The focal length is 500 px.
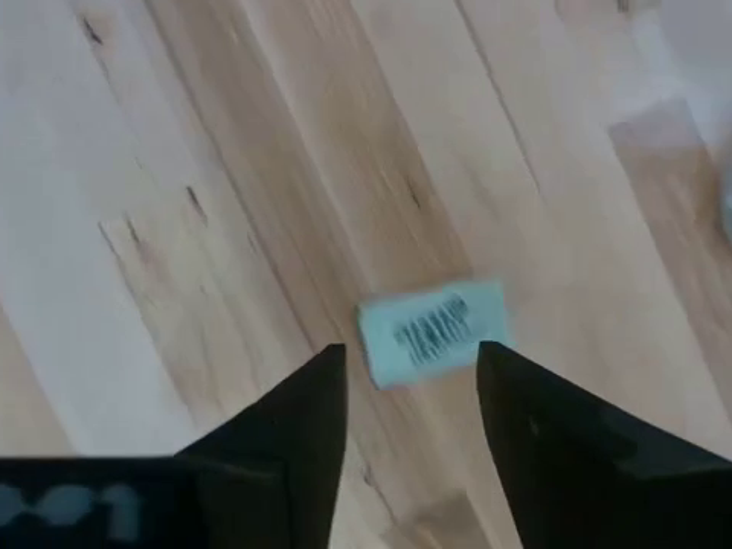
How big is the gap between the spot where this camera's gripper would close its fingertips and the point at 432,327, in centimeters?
10.2

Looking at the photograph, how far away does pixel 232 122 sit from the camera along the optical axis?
201 millimetres

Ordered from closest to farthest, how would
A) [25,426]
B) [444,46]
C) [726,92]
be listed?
[25,426] → [444,46] → [726,92]

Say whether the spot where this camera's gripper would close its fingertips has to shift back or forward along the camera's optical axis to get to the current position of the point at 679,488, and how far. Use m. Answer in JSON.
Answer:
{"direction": "back", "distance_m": 0.062}

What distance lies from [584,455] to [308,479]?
3.7cm

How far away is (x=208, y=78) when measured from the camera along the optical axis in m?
0.20

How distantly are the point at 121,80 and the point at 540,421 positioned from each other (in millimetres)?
199

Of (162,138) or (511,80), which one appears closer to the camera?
(162,138)

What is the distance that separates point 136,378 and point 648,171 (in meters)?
0.24

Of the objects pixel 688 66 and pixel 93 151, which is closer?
pixel 93 151

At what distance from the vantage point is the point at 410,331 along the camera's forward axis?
208 mm

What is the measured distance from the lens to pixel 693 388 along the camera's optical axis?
9.05 inches

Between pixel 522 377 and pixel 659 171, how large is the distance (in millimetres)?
194

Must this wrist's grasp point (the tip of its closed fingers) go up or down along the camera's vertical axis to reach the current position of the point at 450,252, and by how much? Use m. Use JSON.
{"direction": "up", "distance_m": 0.030}

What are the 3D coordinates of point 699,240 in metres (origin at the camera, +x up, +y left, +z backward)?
(0.016, -0.160, -0.233)

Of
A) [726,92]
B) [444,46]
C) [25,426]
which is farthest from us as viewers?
[726,92]

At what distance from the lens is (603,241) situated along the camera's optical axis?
0.23m

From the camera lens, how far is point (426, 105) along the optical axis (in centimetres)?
21.4

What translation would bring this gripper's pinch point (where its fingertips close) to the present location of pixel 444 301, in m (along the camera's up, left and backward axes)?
(0.009, -0.022, -0.102)

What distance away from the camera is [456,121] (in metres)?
0.22

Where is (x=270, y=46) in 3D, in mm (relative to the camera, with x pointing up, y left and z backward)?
(94, 39, -205)

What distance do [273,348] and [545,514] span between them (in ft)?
0.47

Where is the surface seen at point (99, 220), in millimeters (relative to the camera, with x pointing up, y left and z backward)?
(21, 103, -192)

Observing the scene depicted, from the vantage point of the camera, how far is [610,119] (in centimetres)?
22.7

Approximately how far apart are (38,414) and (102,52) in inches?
5.59

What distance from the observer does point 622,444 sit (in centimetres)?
6.2

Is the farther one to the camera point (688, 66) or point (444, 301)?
point (688, 66)
